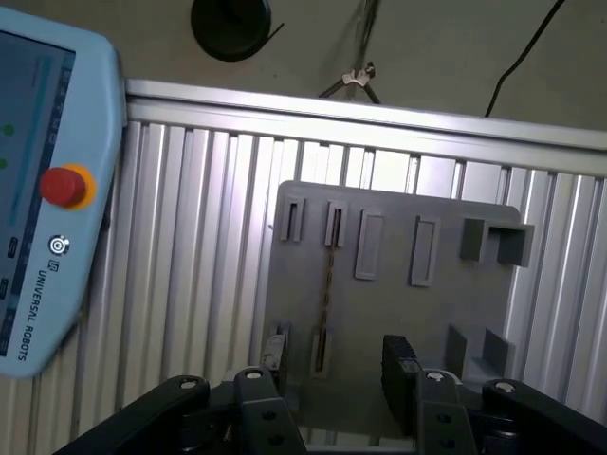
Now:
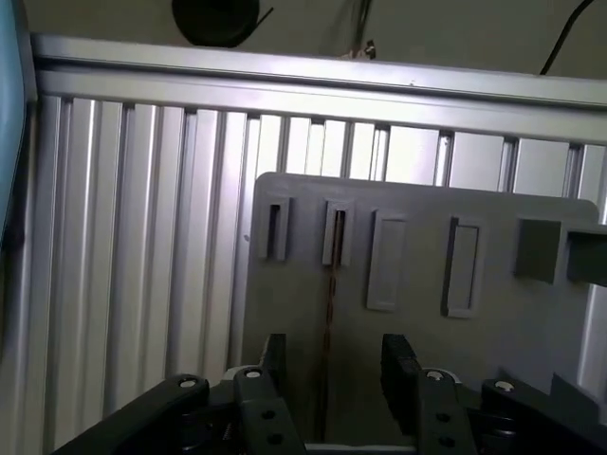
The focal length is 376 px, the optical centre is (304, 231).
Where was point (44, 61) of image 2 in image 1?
[130, 96]
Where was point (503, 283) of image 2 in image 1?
[452, 263]
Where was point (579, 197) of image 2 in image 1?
[508, 204]
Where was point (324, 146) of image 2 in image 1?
[328, 163]
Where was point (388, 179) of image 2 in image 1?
[373, 187]
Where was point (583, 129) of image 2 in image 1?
[512, 156]
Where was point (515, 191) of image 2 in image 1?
[463, 198]
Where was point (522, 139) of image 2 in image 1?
[468, 162]
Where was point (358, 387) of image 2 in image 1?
[347, 335]
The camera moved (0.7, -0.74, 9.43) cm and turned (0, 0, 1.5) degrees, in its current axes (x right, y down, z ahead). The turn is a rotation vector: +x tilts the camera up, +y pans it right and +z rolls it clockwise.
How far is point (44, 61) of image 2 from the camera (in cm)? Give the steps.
Same point in image 1: (130, 96)
Lens distortion: small
Without the rotation = (130, 96) rotated by (0, 0, -1.5) degrees = (127, 101)
Parallax in x = 127 − 44 = 83 px
Pixels from centre = 127 − 304 = -177 px
Depth = (focal length × move right − pixels from centre × move ahead) / parallax = (376 × 0.7 − (-177) × 9.43) / 83 = (263.2 − (-1669.11)) / 83 = 1932.31 / 83 = 23.3 cm
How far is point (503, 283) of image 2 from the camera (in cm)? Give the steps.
Same point in image 1: (452, 263)
Lens distortion: small
Without the rotation = (452, 263) rotated by (0, 0, -1.5) degrees = (453, 259)
Parallax in x = 453 − 503 = -50 px
Pixels from centre = 453 − 304 = 149 px
Depth = (focal length × move right − pixels from centre × move ahead) / parallax = (376 × 0.7 − 149 × 9.43) / (-50) = (263.2 − 1405.07) / (-50) = -1141.87 / (-50) = 22.8 cm
